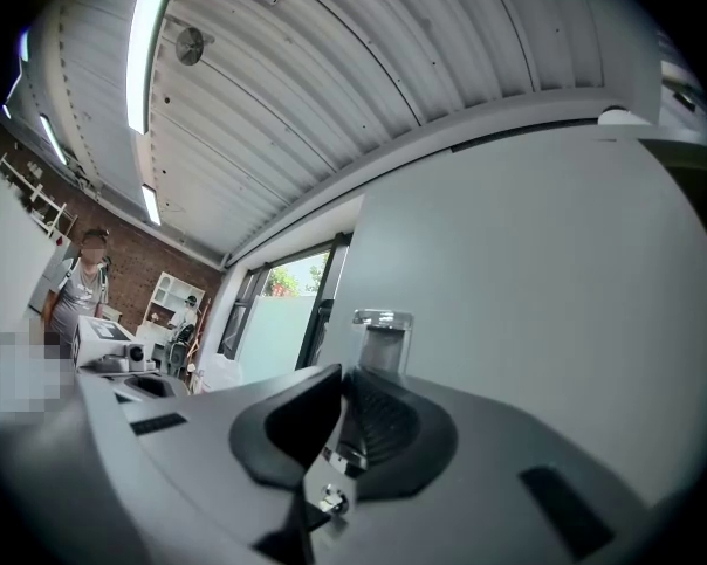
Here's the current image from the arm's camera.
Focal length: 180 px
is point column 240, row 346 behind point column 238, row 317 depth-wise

no

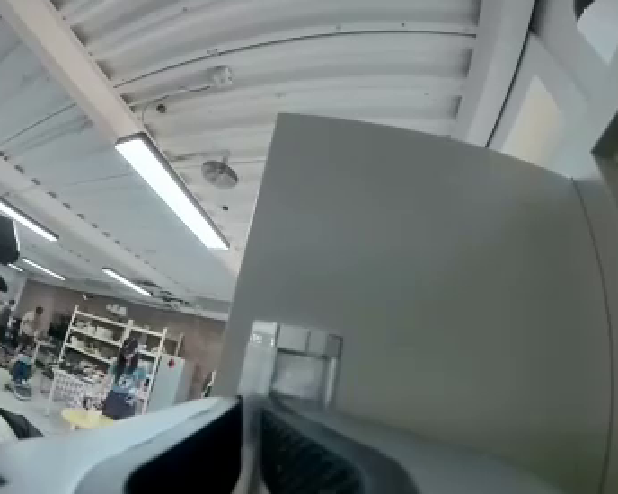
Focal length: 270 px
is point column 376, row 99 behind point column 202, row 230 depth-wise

no

